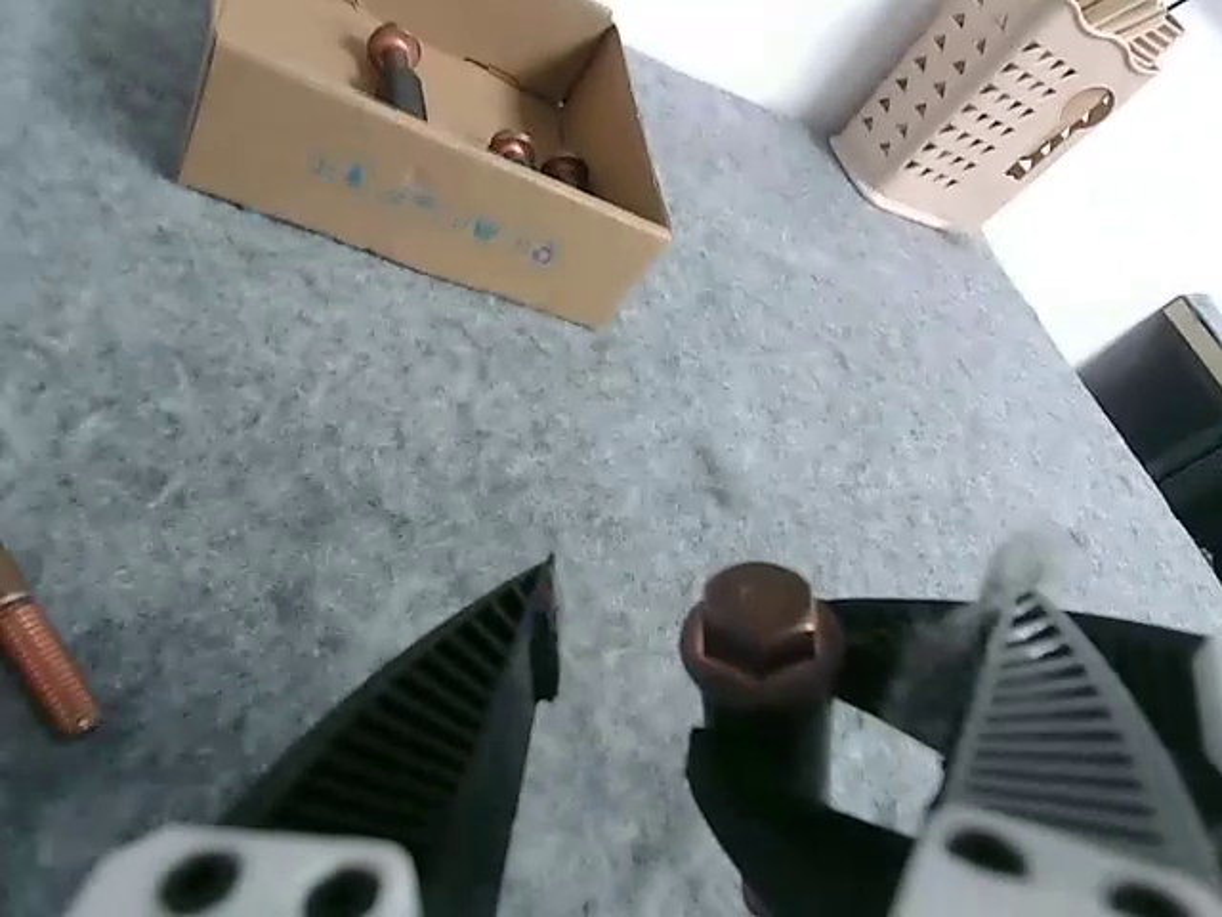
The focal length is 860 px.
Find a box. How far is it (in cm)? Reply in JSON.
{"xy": [421, 190], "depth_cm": 26.4}
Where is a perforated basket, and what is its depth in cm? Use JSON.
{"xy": [995, 98], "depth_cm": 54.7}
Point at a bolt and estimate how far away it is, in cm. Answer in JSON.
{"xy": [760, 640], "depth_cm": 10.7}
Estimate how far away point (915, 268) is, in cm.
53.9
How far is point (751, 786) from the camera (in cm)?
10.9
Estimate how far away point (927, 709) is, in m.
0.12
